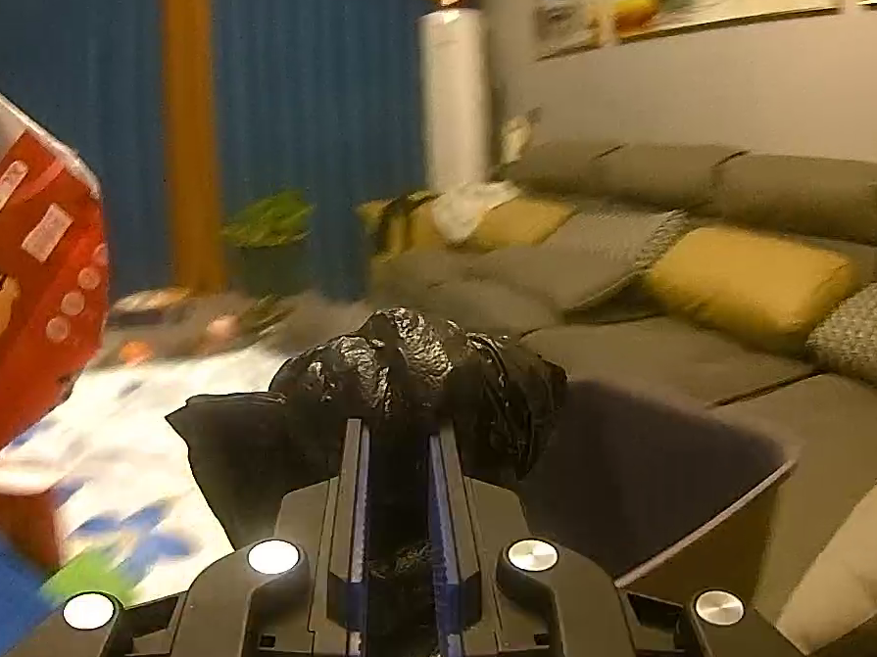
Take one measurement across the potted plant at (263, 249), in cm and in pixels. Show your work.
Actual span: about 19.0 cm
Edge pixels: (234, 258), (306, 237)
Span in pixels = sqrt((306 - 234)^2 + (258 - 237)^2) = 75 px
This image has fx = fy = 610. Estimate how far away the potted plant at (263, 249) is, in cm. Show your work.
Depth = focal length * actual span / span in pixels = 610 * 19.0 / 75 = 154.5 cm
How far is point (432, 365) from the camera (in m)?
0.12
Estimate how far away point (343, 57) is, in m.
3.35
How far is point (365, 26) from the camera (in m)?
3.35
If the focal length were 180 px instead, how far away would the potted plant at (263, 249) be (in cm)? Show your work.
Depth = focal length * actual span / span in pixels = 180 * 19.0 / 75 = 45.6 cm
